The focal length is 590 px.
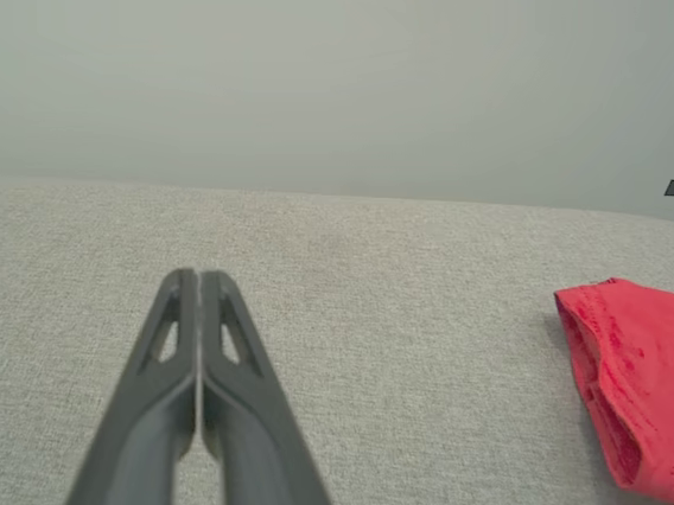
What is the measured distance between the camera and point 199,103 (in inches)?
25.88

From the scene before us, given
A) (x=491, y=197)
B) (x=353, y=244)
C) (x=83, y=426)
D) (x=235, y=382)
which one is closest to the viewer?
(x=235, y=382)

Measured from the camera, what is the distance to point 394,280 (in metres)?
0.375

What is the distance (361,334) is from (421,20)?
420mm

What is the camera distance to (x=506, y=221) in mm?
478

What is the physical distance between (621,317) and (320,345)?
0.481 feet

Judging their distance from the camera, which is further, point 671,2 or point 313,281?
point 671,2

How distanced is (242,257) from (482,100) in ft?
1.343

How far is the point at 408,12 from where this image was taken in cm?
62.3

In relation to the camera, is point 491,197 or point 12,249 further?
point 491,197

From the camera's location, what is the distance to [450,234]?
445 millimetres

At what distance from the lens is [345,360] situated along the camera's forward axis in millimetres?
306

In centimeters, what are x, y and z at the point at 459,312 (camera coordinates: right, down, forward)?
(6.6, 3.3, 35.7)

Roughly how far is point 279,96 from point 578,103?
313mm

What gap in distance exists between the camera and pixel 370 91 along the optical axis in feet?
2.186

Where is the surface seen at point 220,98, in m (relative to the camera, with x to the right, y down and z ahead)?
(-0.131, -0.176, 0.656)

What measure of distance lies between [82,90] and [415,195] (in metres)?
0.418

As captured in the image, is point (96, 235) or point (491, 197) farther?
point (491, 197)

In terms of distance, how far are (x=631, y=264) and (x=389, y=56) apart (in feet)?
1.065

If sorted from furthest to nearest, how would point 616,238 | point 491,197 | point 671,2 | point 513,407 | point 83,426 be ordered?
point 491,197, point 671,2, point 616,238, point 513,407, point 83,426

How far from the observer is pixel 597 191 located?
0.756 m

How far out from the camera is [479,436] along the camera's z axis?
283 mm

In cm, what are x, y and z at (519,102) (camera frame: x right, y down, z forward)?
(18.8, -16.1, 68.7)
